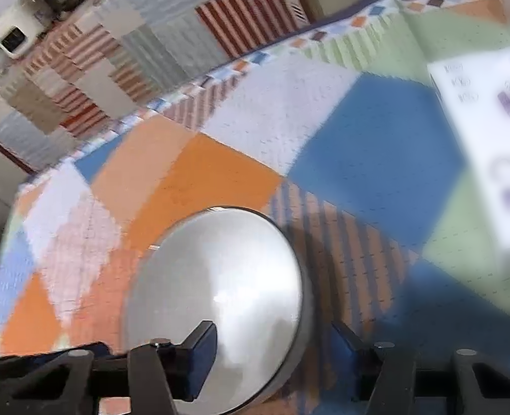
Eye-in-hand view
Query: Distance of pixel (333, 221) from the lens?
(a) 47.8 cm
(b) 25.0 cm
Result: (b)
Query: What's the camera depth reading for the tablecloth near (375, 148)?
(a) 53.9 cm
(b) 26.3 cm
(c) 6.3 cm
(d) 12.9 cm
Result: (b)
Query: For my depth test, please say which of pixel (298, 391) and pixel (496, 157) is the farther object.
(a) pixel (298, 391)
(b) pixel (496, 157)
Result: (a)
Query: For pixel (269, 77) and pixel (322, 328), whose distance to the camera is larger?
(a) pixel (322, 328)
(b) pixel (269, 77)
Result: (b)
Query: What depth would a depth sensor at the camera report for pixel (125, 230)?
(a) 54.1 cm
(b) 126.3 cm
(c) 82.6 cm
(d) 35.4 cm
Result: (d)
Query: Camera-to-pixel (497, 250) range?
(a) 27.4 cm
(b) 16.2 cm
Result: (b)
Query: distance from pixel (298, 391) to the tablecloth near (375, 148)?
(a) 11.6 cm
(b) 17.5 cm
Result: (b)
